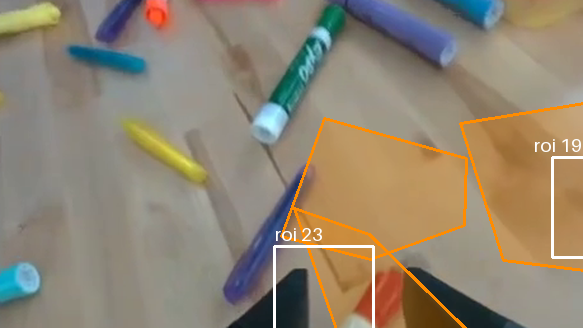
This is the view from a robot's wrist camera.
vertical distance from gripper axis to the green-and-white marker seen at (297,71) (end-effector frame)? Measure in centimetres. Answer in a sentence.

In the end effector's frame, the green-and-white marker seen at (297,71)'s up/down displacement from the approach line is 5.0 centimeters up.

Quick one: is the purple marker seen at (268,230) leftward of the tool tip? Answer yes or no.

Yes

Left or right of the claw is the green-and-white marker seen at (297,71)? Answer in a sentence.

To reach the green-and-white marker seen at (297,71), the hand has to go left.

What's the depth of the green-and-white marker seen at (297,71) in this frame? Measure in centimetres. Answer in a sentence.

The green-and-white marker seen at (297,71) sits 26.6 centimeters from the camera.

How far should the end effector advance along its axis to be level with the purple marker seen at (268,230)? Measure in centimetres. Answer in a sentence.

Along where the gripper points, the separation between its tips and the purple marker seen at (268,230) is 11.0 centimeters.

